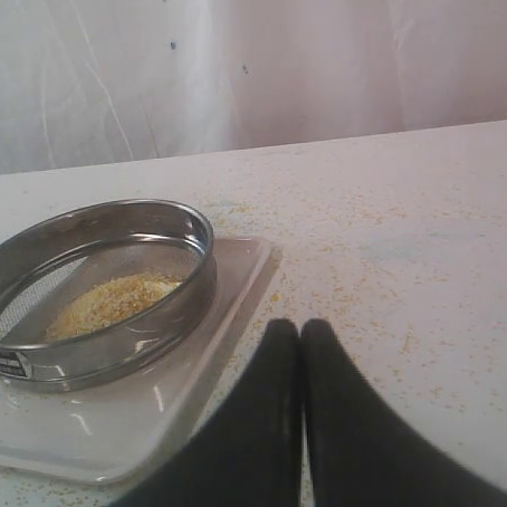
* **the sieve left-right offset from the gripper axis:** 9 inches to the left
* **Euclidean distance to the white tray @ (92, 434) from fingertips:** 11 inches
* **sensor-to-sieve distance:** 19 inches
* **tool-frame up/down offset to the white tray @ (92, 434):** 7 inches down
